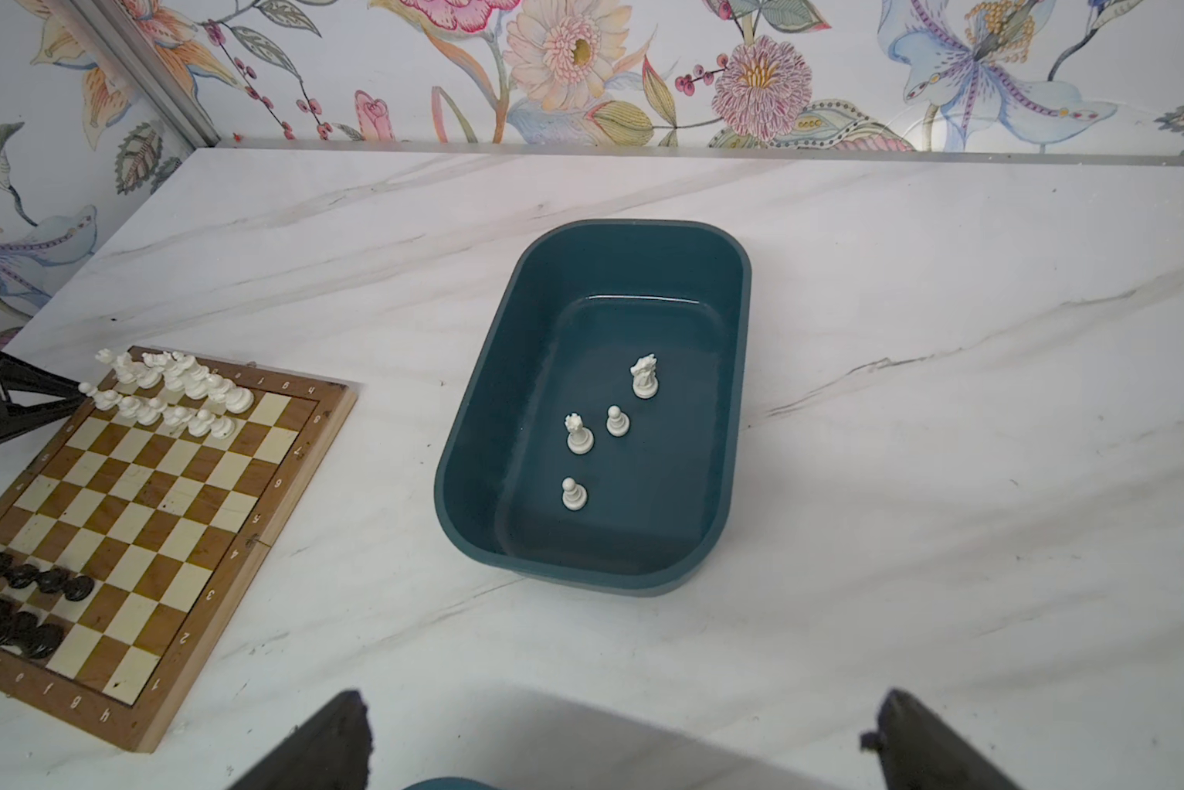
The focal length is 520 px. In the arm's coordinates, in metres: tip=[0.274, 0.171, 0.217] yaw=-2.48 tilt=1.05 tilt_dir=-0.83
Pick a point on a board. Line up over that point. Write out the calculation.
Board: pixel (155, 508)
Going straight down, the gripper lands at: (674, 759)
Offset right in the image ≈ -0.359 m
Offset up in the image ≈ 0.149 m
Image right, in the arm's axes = (cos(yaw), sin(yaw)) = (cos(-2.48), sin(-2.48)) = (-0.789, -0.614)
Image up, in the arm's axes = (-sin(yaw), cos(yaw)) = (0.614, -0.789)
Move = offset right × image right + offset up × image up = -0.359 × (-0.789, -0.614) + 0.149 × (0.614, -0.789) = (0.375, 0.103) m
New position = tip + move = (0.274, 0.171) + (0.375, 0.103) = (0.649, 0.274) m
Distance to move = √(0.375² + 0.103²) = 0.389 m
Lined up before the move (within 0.02 m)? 0.389 ≥ 0.02, so no
